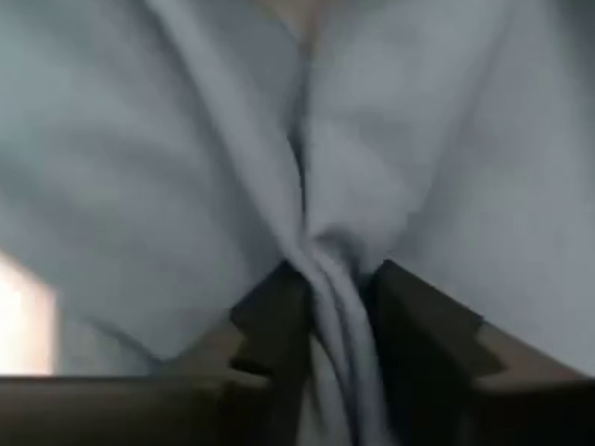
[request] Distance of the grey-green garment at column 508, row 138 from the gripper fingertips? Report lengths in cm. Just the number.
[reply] 5.3
